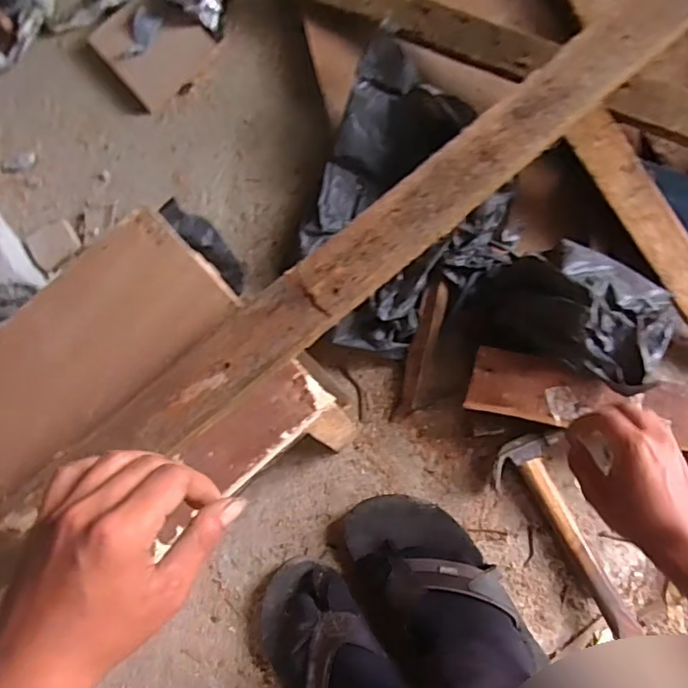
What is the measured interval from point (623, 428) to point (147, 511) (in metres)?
0.349

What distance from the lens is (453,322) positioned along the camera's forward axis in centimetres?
64.3

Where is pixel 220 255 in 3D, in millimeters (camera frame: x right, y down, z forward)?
(-117, -76, 595)

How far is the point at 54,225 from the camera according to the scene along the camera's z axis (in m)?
0.765

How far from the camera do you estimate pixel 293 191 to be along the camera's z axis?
736 millimetres

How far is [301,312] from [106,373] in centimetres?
15.7

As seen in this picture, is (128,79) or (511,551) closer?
(511,551)

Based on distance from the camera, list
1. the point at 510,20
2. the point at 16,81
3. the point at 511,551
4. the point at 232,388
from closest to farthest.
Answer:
1. the point at 232,388
2. the point at 511,551
3. the point at 510,20
4. the point at 16,81

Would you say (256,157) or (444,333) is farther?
(256,157)

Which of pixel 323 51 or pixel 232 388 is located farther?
pixel 323 51

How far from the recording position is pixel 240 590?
23.72 inches

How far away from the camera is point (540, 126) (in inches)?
17.64

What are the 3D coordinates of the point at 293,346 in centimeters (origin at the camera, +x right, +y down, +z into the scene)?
(-3.5, 0.8, 42.8)

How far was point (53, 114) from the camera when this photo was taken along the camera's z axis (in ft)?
2.659

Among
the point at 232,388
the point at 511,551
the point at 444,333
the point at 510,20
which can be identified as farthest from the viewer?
the point at 510,20

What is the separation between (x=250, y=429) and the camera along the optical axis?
0.433 metres

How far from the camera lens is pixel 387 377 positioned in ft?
2.139

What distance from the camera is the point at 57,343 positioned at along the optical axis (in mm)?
472

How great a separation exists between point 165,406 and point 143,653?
0.340 metres

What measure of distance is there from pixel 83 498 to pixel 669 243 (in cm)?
58.8

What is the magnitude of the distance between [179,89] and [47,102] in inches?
6.70

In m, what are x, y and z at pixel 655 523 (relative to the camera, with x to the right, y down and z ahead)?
(0.232, 0.135, 0.387)
